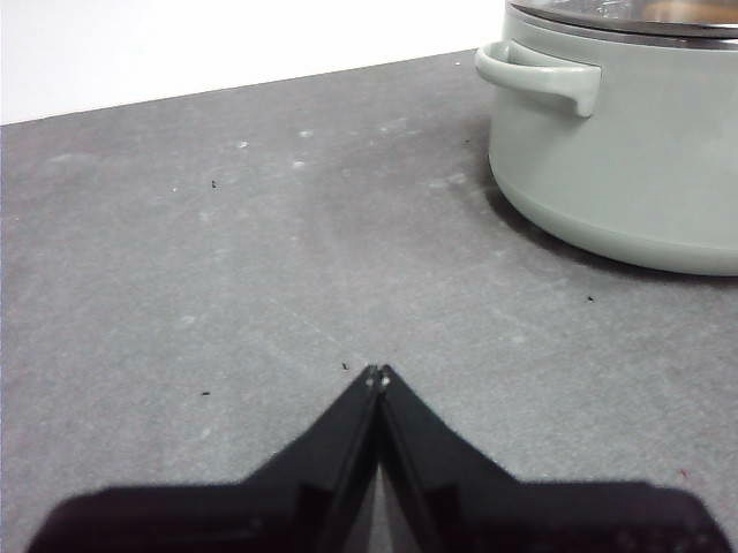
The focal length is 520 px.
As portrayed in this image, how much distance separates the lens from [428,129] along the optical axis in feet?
1.737

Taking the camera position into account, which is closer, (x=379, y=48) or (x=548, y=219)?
(x=548, y=219)

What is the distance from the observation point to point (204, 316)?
1.049 ft

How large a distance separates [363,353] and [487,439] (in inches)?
3.21

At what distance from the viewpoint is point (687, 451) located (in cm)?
22.4

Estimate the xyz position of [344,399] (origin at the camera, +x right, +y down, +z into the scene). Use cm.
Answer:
(-0.7, 2.6, 11.0)

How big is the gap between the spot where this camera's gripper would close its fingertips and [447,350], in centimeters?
15.4

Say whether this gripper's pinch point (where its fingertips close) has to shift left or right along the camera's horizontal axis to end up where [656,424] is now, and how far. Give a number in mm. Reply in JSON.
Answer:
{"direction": "right", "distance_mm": 125}

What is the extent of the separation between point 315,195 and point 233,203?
0.068m

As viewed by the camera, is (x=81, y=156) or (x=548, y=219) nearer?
(x=548, y=219)

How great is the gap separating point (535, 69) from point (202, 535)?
26.3 centimetres

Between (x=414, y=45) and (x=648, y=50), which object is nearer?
(x=648, y=50)

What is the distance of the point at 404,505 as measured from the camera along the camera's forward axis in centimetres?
9.1

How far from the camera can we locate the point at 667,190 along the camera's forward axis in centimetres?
26.7

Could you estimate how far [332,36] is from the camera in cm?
70.6

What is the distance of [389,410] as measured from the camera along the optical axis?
4.10 inches

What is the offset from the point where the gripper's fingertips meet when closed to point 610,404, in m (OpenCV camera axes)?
(0.109, 0.033, 0.114)

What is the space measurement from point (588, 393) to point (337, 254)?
0.609 ft

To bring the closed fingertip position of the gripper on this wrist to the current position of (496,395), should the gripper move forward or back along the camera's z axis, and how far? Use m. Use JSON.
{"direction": "forward", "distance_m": 0.123}

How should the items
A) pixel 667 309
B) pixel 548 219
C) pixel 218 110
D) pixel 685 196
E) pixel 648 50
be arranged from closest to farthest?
1. pixel 648 50
2. pixel 685 196
3. pixel 667 309
4. pixel 548 219
5. pixel 218 110

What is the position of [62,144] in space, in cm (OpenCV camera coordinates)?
(-34.3, -14.5, 57.4)

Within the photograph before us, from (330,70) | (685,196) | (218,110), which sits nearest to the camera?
(685,196)

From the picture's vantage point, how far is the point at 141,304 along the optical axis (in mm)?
334

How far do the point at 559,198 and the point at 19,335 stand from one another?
33.5cm

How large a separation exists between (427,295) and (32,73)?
23.27 inches

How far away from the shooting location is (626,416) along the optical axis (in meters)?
0.240

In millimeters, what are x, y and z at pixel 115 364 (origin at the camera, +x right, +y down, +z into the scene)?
(-145, 49, 292)
